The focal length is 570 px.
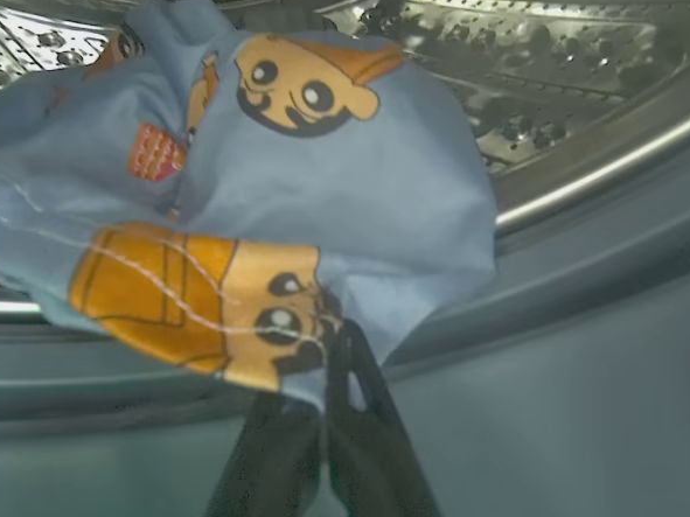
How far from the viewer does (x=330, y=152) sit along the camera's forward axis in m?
0.11

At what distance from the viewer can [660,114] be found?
4.59 inches

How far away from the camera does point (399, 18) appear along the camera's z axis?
335 mm

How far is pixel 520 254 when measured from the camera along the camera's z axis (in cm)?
12.5

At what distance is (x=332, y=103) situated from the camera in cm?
11.1

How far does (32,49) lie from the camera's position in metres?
0.32

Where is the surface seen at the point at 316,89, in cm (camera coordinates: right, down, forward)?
(-0.6, -3.4, 11.2)

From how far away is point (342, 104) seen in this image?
0.362ft

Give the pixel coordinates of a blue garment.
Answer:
[248,177]

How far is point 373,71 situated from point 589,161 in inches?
1.99

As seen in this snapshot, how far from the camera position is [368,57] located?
0.382 feet

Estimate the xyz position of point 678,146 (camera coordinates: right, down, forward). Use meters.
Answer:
(0.066, -0.022, 0.111)
